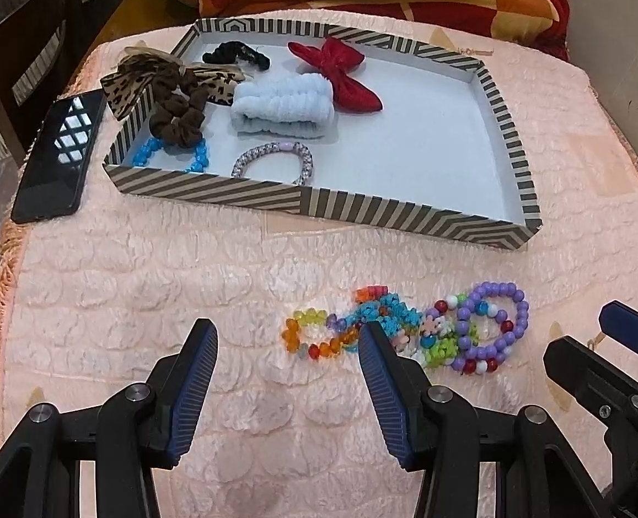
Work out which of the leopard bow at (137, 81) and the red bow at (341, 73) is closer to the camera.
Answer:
the leopard bow
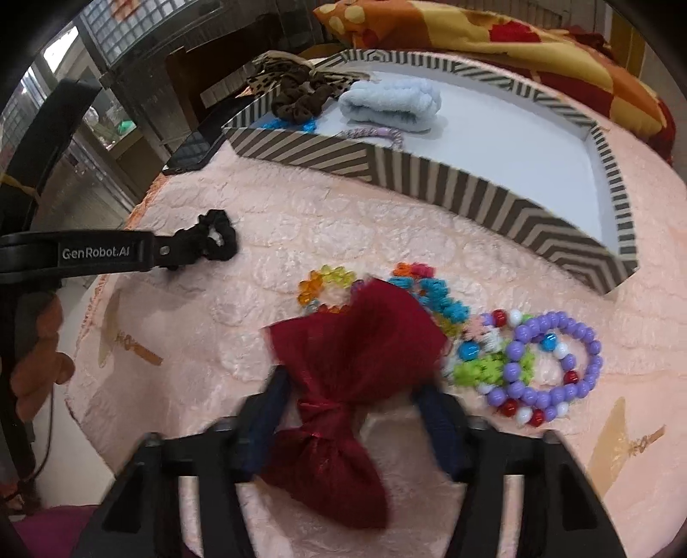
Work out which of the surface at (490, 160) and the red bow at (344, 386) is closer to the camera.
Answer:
the red bow at (344, 386)
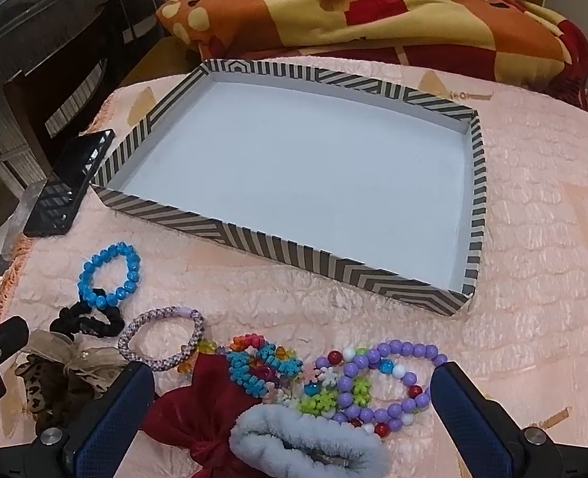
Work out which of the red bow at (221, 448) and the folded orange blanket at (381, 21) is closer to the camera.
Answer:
the red bow
